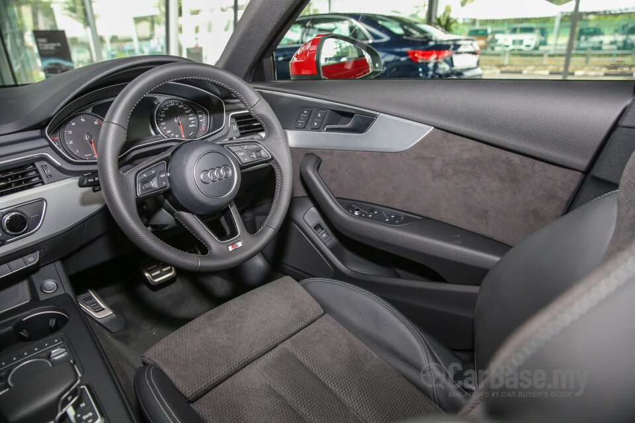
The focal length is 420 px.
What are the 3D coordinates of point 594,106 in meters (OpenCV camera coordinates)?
(0.76, -0.29, 1.15)

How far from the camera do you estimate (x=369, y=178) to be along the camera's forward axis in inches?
63.2

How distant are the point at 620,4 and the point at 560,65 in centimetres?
21

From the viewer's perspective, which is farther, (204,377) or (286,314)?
(286,314)

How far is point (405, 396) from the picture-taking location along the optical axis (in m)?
0.98

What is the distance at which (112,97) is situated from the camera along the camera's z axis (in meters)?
1.35

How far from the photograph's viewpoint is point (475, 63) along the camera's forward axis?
1499 mm

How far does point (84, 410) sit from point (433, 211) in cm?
117

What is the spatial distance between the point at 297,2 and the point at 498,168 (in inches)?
34.5

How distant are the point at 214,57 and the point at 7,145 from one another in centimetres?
96

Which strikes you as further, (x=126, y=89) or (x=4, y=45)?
(x=4, y=45)

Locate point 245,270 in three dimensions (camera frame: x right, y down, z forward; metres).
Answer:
(-0.36, 0.29, 2.09)

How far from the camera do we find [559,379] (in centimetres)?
35

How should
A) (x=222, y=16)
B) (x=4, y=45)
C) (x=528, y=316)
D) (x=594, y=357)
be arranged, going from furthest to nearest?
(x=4, y=45)
(x=222, y=16)
(x=528, y=316)
(x=594, y=357)

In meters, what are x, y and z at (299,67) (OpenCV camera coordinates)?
(-0.08, -0.62, 1.81)

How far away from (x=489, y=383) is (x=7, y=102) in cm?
153

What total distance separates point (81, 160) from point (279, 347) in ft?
2.72

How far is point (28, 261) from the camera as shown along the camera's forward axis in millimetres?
1261

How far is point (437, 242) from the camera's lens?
1438 millimetres

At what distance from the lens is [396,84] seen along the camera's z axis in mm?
1499

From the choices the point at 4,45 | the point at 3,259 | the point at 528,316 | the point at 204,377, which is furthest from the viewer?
the point at 4,45

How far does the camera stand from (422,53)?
163 centimetres

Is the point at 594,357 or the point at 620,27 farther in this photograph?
the point at 620,27
